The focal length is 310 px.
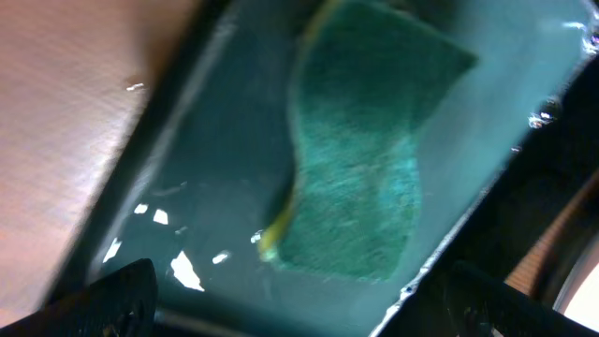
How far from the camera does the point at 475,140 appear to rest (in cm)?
16.6

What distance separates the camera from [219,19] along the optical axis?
116mm

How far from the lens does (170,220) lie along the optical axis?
0.140 m

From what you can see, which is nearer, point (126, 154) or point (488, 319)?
point (488, 319)

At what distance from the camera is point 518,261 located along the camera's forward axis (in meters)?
0.155

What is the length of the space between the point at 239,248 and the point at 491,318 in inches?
4.40

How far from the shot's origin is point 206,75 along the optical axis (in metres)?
0.121

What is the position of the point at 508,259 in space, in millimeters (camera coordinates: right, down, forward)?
(109, 48, 159)

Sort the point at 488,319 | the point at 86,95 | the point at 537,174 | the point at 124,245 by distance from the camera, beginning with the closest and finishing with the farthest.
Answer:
1. the point at 488,319
2. the point at 86,95
3. the point at 124,245
4. the point at 537,174

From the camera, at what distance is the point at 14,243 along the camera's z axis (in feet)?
0.415

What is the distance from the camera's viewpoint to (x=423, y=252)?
18.7 cm

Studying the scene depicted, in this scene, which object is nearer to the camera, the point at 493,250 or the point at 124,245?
the point at 124,245

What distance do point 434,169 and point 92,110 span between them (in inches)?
6.44

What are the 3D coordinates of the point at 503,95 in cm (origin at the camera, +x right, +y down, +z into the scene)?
(10.7, -3.9, 16.0)

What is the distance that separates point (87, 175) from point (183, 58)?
0.063 meters

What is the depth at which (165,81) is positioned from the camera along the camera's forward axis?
12.0 cm

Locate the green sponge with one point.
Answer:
[360,159]

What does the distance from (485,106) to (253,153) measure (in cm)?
12.4
